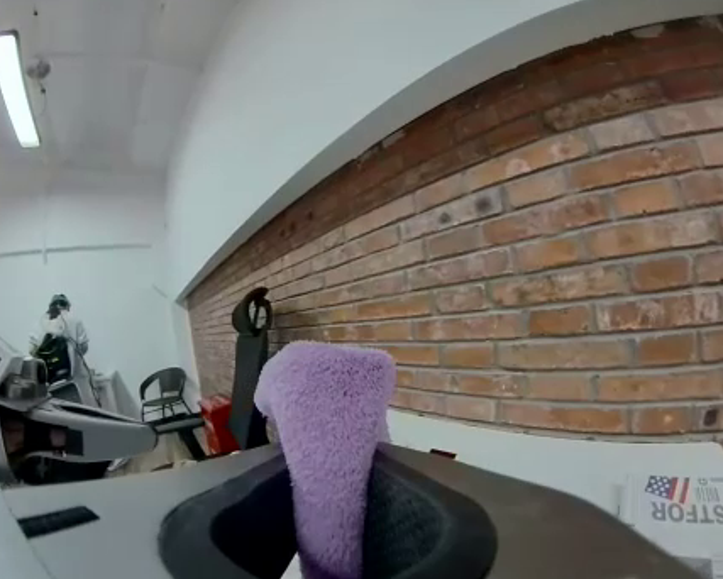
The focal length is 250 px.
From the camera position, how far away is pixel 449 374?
0.539 m

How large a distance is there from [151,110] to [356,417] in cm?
310.9

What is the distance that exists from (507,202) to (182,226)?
90.66 inches

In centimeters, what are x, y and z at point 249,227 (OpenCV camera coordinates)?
(-45.8, -26.4, 99.1)

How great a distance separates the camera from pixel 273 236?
104.4 centimetres

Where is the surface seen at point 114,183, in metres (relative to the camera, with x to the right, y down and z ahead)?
(-2.881, -1.356, 2.158)

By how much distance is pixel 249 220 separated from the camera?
0.921 meters

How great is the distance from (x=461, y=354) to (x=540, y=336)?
165mm

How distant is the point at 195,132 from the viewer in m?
1.542

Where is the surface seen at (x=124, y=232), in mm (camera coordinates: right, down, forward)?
(-2692, -727, 2225)

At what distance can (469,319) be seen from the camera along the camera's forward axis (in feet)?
1.674

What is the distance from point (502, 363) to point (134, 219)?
3.609m

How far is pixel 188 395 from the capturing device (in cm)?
237.8

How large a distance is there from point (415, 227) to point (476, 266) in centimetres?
17.0

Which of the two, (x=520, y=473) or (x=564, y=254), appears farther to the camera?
(x=564, y=254)

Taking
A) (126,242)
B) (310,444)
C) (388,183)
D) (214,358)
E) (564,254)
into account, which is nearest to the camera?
(310,444)

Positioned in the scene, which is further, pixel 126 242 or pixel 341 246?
pixel 126 242

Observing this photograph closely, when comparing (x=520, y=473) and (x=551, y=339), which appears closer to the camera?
(x=520, y=473)

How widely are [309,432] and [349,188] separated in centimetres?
74.3

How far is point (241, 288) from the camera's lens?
4.356 ft

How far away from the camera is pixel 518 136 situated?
425 mm

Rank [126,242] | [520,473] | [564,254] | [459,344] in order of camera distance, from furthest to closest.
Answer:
[126,242], [459,344], [564,254], [520,473]

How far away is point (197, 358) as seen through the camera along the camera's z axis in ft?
7.766
